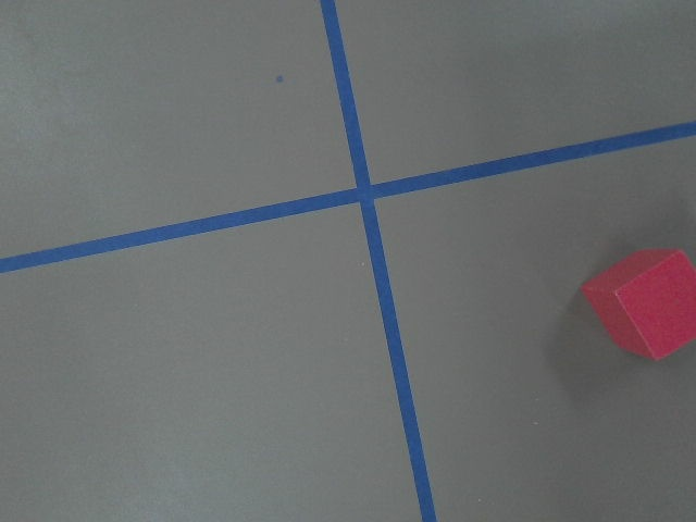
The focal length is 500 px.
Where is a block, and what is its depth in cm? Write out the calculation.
Pixel: (642, 298)
Endpoints: (625, 259), (680, 347)
Size in the image = sqrt((680 - 625)^2 + (347 - 259)^2) = 104 px
Real size: about 6.6 cm
Distance from the camera = focal length * real size / size in the image = 500 * 6.6 / 104 = 31.7 cm
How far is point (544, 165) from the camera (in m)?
0.356
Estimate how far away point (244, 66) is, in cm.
35.8
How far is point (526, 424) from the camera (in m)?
0.360
